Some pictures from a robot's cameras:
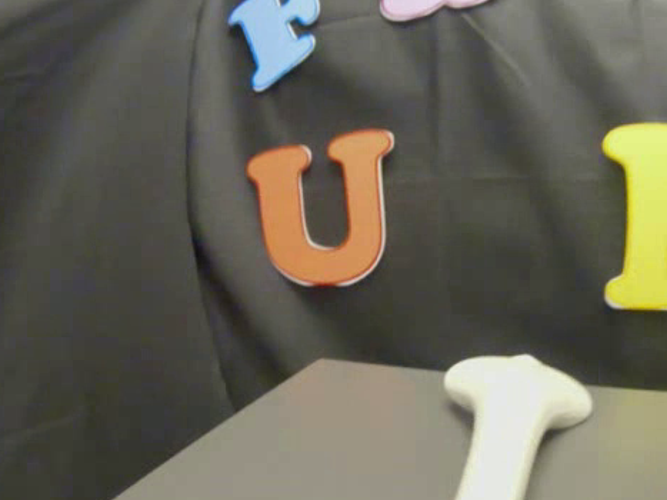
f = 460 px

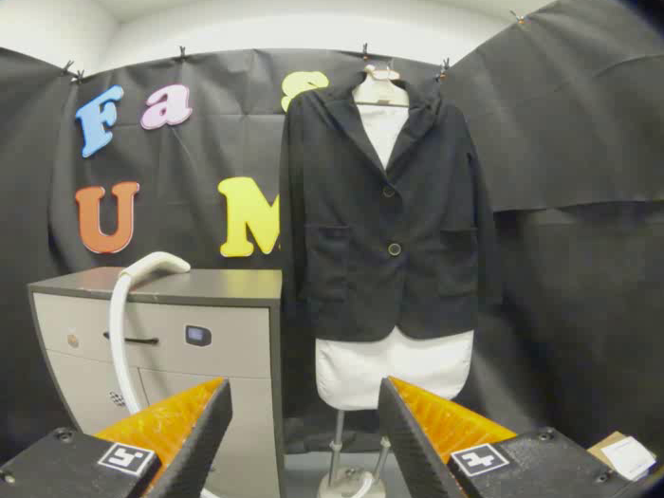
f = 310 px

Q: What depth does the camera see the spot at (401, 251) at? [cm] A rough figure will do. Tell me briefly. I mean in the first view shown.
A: Roughly 73 centimeters.
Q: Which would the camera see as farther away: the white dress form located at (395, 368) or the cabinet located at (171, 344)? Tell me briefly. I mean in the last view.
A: It's the white dress form.
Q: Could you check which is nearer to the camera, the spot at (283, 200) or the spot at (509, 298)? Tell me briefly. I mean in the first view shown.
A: The spot at (509, 298), it seems.
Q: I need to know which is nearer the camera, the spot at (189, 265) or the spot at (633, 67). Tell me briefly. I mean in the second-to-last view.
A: Looks like the spot at (633, 67).
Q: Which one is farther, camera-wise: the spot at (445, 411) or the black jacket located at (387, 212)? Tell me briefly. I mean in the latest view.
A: Farther: the black jacket located at (387, 212)
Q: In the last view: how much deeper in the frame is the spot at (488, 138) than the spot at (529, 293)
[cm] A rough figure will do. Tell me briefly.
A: The spot at (488, 138) is farther by 14 centimeters.
